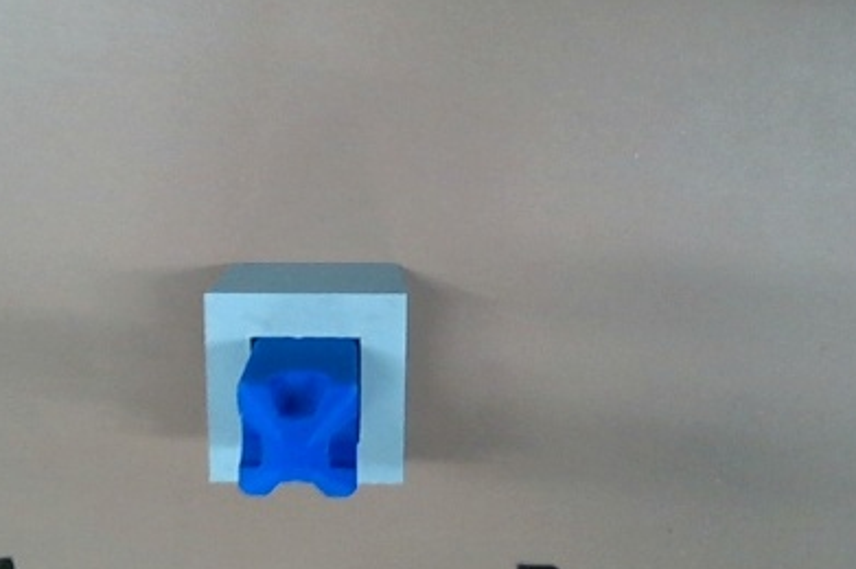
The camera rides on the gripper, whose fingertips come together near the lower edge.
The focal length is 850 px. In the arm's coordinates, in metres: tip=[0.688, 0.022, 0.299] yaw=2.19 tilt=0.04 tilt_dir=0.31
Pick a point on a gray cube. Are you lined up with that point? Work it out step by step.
Gray cube: at (307, 314)
Where the gripper would land: (320, 309)
Gap right in the image: about -0.006 m
Gap up in the image: about -0.002 m
Image right, in the arm's axes = (cos(yaw), sin(yaw)) = (cos(2.19), sin(2.19)) = (-0.580, 0.814)
Image up, in the arm's axes = (-sin(yaw), cos(yaw)) = (-0.814, -0.580)
Move = gap right * image right + gap up * image up = -0.006 * (-0.580, 0.814) + (-0.002) * (-0.814, -0.580) = (0.005, -0.004) m
Target = tip + move = (0.688, 0.022) + (0.005, -0.004) = (0.693, 0.018) m
Length of the move = sqrt(0.005^2 + (-0.004)^2) = 0.006 m
Lined up (within 0.02 m)? 0.006 < 0.02, so yes
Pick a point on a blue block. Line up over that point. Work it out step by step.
Blue block: at (296, 421)
Where the gripper would land: (320, 309)
Gap right in the image: about -0.008 m
Gap up in the image: about -0.028 m
Image right, in the arm's axes = (cos(yaw), sin(yaw)) = (cos(2.19), sin(2.19)) = (-0.580, 0.814)
Image up, in the arm's axes = (-sin(yaw), cos(yaw)) = (-0.814, -0.580)
Move = gap right * image right + gap up * image up = -0.008 * (-0.580, 0.814) + (-0.028) * (-0.814, -0.580) = (0.027, 0.010) m
Target = tip + move = (0.688, 0.022) + (0.027, 0.010) = (0.715, 0.032) m
Length of the move = sqrt(0.027^2 + 0.010^2) = 0.029 m
Lined up before the move (within 0.02 m)? 0.029 >= 0.02, so no
